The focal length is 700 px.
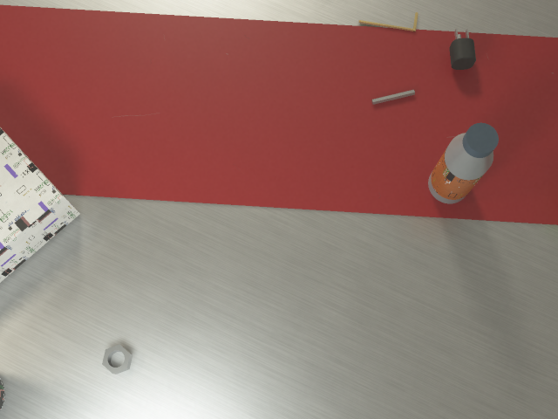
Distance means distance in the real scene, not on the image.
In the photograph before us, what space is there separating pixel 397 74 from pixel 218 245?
0.941 ft

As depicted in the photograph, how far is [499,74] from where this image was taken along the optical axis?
0.81 m

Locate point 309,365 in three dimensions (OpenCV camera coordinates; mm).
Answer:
(31, 160, 716)

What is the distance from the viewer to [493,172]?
0.78 m

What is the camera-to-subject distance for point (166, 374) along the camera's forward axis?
713 mm

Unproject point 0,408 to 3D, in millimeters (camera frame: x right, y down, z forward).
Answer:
(-277, 197, 697)

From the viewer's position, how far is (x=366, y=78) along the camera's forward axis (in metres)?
0.81

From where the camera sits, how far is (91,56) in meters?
0.81

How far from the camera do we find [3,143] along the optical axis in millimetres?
716

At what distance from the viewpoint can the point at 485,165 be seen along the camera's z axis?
0.67 m

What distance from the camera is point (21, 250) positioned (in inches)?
28.36

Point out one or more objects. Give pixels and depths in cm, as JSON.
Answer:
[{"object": "hex key", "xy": [393, 26], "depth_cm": 82.3}, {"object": "bottle", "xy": [463, 163], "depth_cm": 66.6}, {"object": "plug", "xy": [462, 51], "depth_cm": 78.6}, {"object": "nut", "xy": [109, 355], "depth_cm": 70.8}]

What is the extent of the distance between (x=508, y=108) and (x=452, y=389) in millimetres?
323

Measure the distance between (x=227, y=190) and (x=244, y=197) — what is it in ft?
0.07
